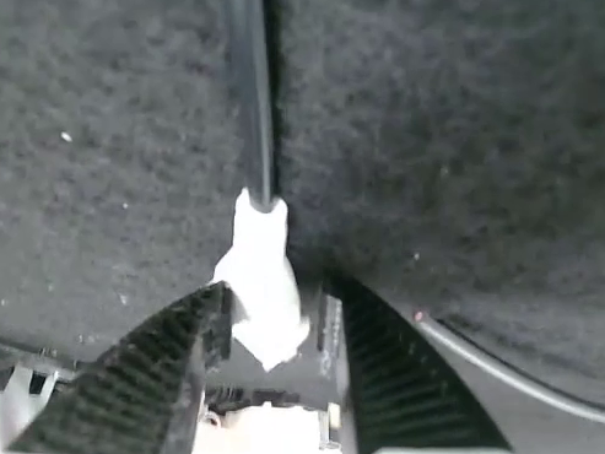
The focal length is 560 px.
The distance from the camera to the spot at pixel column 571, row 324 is 0.121 m.
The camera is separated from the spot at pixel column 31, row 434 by 0.083 m.
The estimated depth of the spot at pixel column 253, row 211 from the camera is 0.099 m.
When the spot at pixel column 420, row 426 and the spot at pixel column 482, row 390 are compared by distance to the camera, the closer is the spot at pixel column 420, row 426.
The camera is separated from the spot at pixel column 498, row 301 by 0.117 m.
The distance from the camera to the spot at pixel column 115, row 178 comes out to 0.102 m.
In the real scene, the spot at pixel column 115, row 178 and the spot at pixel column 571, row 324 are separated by 0.097 m, point to point.
